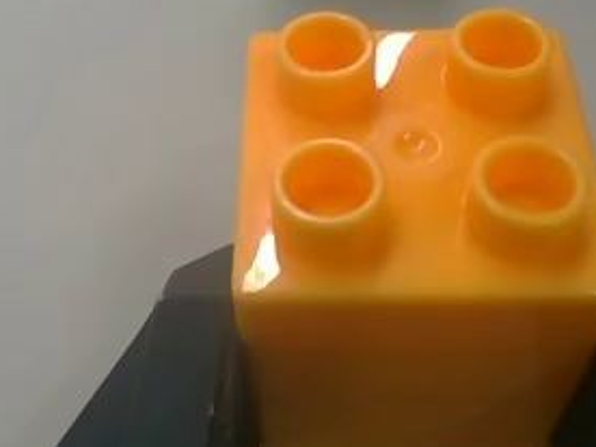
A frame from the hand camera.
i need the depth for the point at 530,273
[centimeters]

6.9 cm.

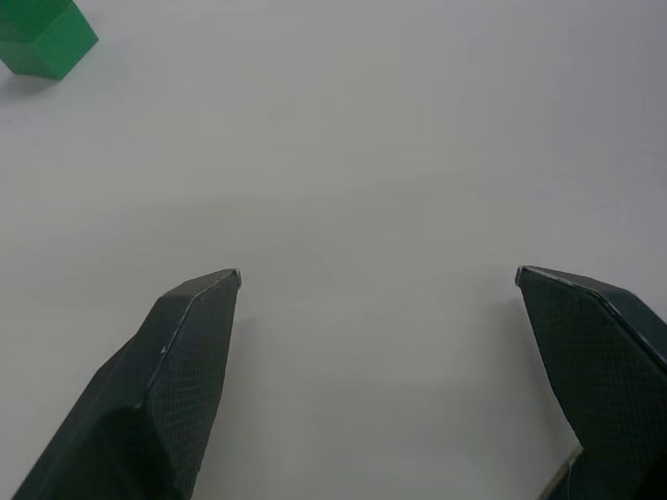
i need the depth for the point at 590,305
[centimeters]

7.2 cm.

